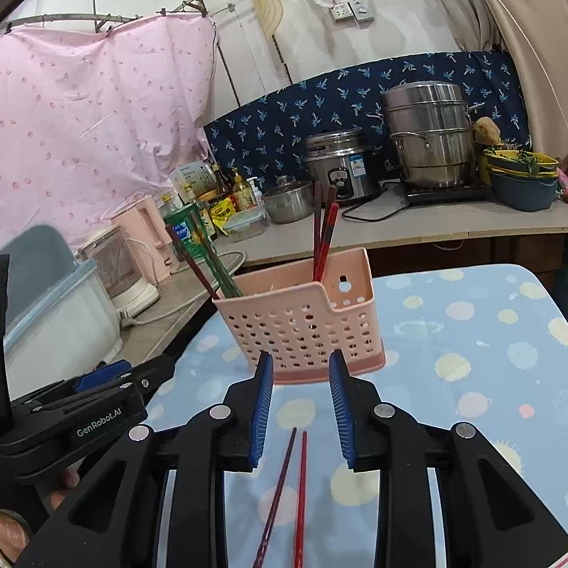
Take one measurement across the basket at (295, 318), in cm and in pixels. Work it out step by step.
Real span ≈ 15.9 cm
Opposite edges: (287, 264), (311, 381)
Span in the image = √((311 − 287)² + (381 − 264)²) = 119 px
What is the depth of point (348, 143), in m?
0.774
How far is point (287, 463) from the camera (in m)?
0.254
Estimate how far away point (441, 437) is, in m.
0.064
